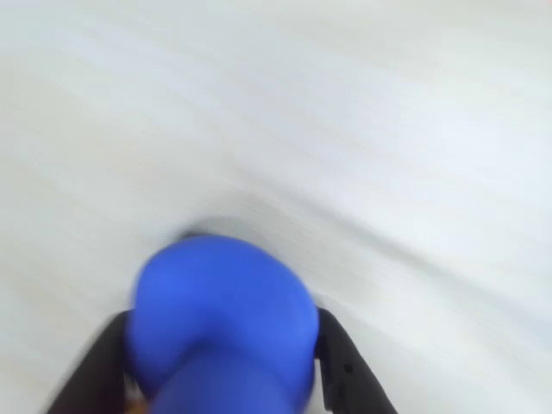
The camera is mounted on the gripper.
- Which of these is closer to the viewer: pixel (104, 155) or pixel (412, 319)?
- pixel (412, 319)
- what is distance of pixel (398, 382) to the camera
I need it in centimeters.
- 11.2 cm
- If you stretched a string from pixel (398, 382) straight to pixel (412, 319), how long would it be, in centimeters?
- 2.4 cm
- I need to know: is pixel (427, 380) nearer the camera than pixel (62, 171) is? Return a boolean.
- true
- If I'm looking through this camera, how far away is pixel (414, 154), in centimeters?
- 12.6 cm
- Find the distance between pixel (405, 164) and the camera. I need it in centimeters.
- 12.6 cm
